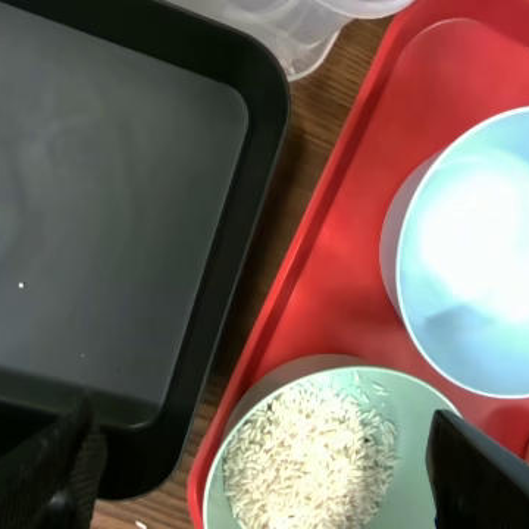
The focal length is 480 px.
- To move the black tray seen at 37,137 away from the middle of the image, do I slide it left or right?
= left
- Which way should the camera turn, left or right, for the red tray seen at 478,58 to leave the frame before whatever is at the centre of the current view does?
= left
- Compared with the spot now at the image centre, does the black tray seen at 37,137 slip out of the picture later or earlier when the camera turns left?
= later
